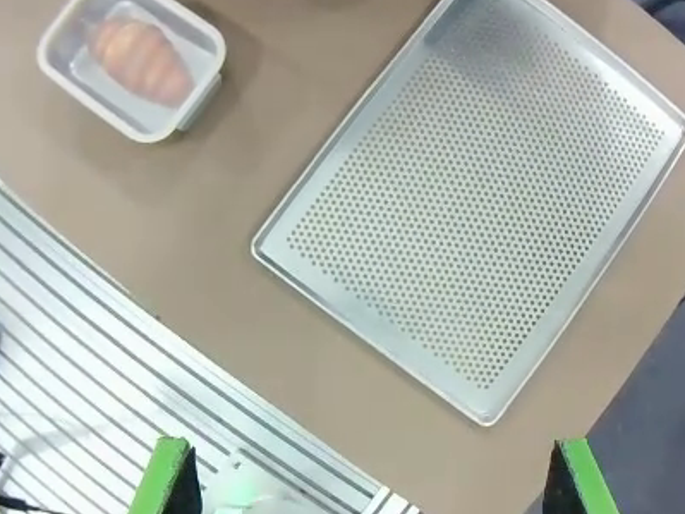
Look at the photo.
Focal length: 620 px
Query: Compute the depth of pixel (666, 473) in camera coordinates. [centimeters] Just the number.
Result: 144.1
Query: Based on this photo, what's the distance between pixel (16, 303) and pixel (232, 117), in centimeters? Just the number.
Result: 41.5
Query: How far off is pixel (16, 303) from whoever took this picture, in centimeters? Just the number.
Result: 77.3
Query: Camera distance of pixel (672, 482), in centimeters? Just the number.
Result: 143.9
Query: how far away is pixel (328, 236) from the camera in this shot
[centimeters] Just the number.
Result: 62.5
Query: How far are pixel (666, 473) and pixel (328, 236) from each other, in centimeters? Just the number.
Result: 134.2
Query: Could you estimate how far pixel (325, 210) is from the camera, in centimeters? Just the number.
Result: 62.5
